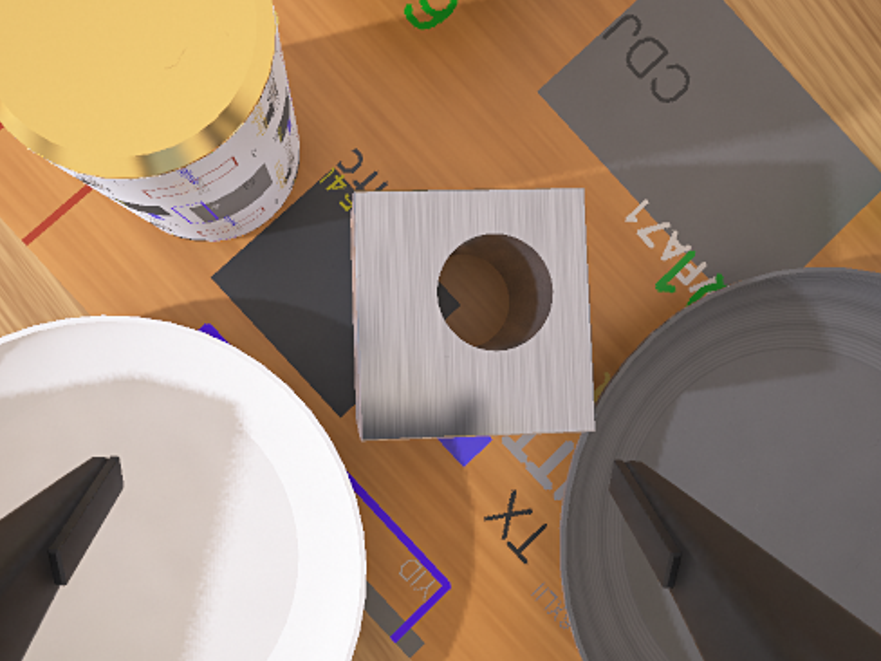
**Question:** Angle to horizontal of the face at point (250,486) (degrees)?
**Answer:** approximately 0°

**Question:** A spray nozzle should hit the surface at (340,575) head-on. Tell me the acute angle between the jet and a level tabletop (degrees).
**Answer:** approximately 57°

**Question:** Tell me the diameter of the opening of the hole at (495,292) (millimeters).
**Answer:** approximately 39 mm

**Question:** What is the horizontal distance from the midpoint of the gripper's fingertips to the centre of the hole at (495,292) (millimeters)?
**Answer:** approximately 63 mm

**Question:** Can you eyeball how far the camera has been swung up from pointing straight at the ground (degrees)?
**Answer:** approximately 9°

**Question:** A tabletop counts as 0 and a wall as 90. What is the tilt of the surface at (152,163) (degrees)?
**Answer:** approximately 45°

